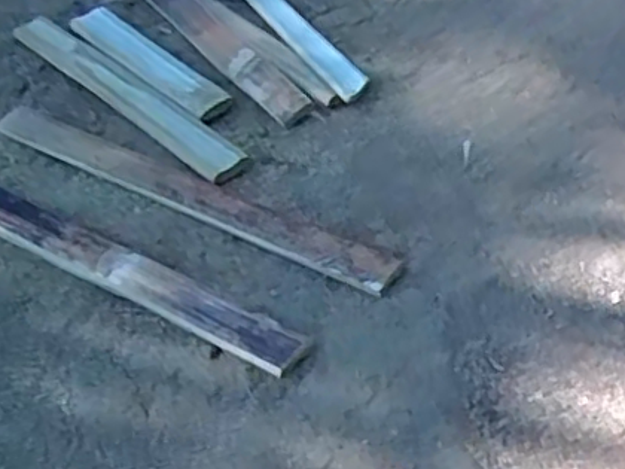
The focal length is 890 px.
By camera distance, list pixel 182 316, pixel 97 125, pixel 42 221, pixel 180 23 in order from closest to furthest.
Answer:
pixel 182 316
pixel 42 221
pixel 97 125
pixel 180 23

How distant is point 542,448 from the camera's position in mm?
527

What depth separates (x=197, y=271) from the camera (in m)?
0.615

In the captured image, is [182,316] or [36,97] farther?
[36,97]

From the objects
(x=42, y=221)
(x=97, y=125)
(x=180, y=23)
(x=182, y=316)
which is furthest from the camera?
(x=180, y=23)

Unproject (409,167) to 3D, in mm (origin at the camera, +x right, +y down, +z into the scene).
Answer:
(77, -53, 695)

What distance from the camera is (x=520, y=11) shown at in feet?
2.802

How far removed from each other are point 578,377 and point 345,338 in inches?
5.82

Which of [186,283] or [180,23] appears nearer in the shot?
[186,283]

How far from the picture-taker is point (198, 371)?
1.844ft

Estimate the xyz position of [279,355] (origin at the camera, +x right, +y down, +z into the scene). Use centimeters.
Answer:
(-2.0, 7.3, 53.9)

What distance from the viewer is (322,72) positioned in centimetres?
76.0

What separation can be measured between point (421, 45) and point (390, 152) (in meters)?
0.154

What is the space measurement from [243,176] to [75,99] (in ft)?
0.632

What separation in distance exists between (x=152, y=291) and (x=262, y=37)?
12.00 inches

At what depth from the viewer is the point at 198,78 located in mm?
779

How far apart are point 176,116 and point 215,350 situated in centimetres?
25.0

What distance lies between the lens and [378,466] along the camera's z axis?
1.671 ft

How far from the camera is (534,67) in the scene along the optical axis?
775 millimetres

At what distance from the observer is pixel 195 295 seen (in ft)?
1.908

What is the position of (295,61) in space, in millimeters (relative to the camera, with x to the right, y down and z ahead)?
(-15, -150, 771)

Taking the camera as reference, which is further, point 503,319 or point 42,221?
point 42,221

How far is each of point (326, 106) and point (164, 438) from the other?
1.076 ft
